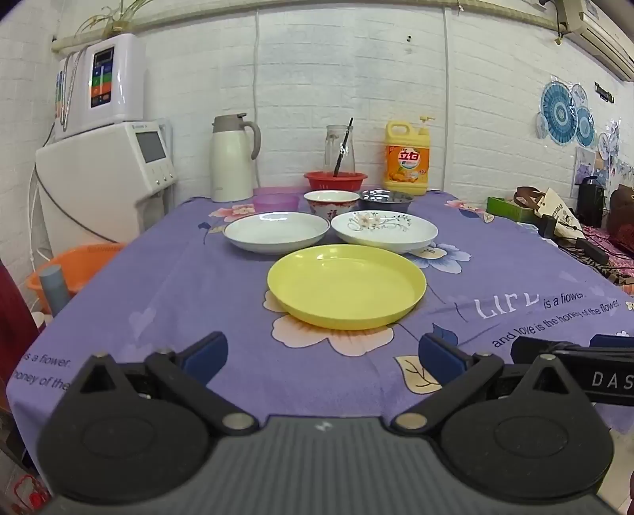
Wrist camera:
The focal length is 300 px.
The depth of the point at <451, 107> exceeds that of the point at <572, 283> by 54.8 cm.
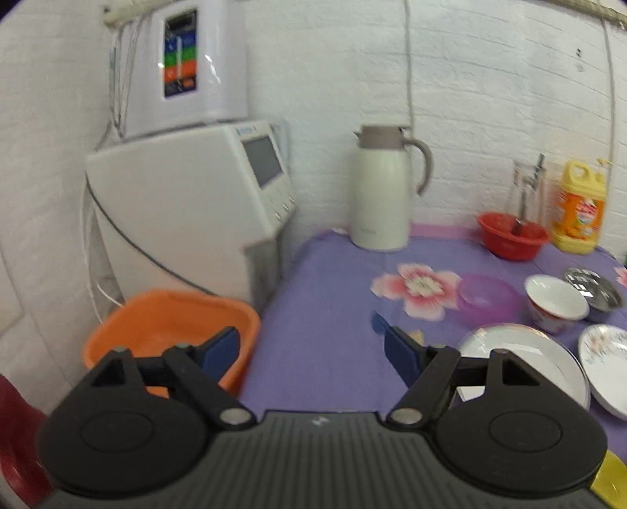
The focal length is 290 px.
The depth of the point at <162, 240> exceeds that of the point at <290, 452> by 49.1 cm.
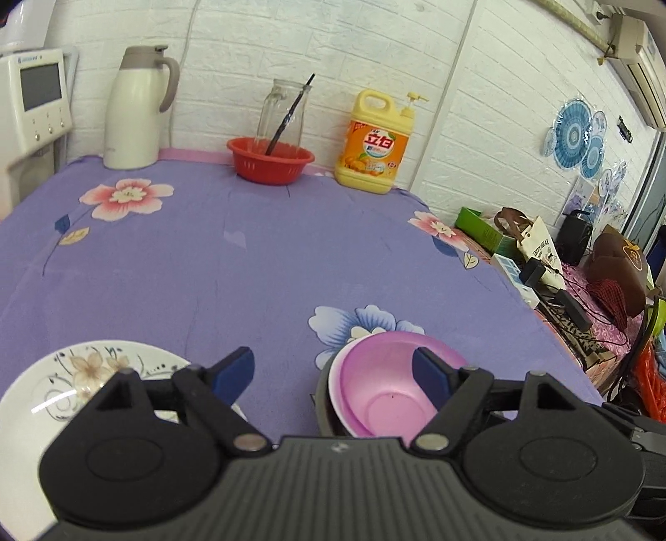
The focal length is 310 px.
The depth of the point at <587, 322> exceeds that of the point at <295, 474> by 58.1 cm.
